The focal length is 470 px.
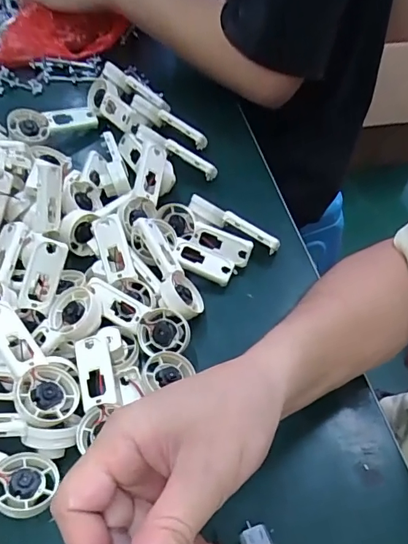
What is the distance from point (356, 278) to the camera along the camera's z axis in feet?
1.137

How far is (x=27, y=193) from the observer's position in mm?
439

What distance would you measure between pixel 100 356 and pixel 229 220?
7.09 inches

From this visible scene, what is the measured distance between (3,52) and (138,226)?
36.1 cm

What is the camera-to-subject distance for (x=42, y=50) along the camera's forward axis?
2.090ft

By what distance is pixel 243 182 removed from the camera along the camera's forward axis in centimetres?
51.7

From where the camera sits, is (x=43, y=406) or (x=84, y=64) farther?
(x=84, y=64)

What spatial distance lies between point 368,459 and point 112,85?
48.2 centimetres

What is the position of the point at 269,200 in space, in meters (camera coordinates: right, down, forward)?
(0.068, -0.070, 0.489)

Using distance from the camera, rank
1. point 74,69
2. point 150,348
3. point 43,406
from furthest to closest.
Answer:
1. point 74,69
2. point 150,348
3. point 43,406

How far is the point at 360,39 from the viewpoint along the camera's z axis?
24.27 inches

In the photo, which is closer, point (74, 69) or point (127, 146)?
point (127, 146)

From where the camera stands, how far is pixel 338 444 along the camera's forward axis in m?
0.330

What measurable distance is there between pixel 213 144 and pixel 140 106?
8.7 cm

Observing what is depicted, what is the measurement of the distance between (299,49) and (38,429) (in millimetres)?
468

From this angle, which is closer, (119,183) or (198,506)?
(198,506)

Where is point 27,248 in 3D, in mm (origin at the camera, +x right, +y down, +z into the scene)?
(-146, -16, 408)

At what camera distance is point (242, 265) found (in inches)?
16.96

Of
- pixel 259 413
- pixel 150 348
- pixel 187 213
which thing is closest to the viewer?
pixel 259 413

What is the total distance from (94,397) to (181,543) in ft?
0.558

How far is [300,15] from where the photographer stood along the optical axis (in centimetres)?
51.9

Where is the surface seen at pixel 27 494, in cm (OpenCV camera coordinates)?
(-11.3, 14.4, 29.0)

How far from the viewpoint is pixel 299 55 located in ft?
1.790
